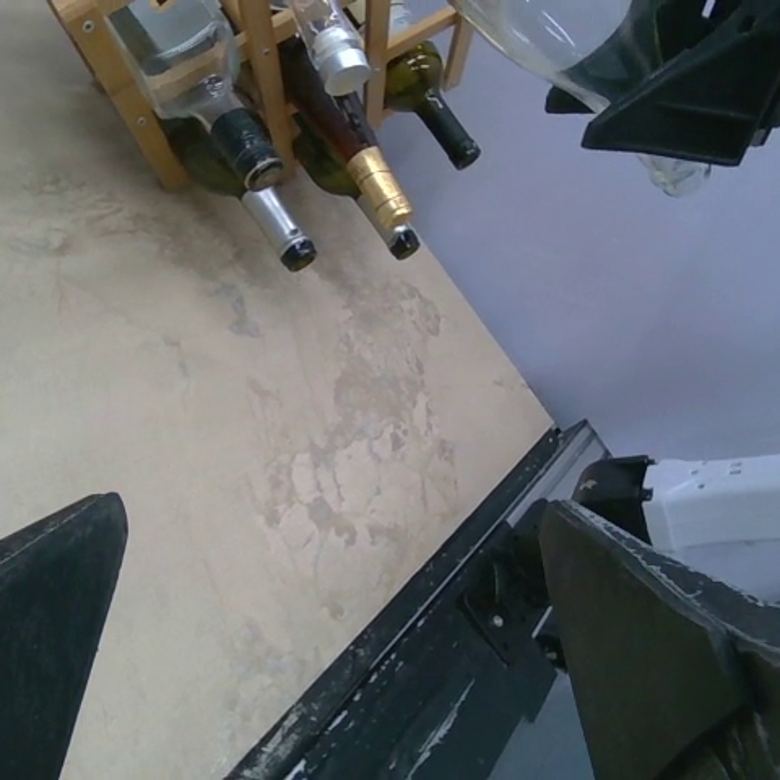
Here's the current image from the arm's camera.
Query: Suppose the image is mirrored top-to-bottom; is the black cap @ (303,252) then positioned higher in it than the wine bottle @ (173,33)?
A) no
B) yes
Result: B
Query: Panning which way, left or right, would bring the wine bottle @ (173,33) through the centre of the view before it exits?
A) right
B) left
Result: B
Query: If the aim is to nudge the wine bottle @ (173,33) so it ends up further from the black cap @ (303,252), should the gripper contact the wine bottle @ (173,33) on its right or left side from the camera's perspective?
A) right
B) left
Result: A
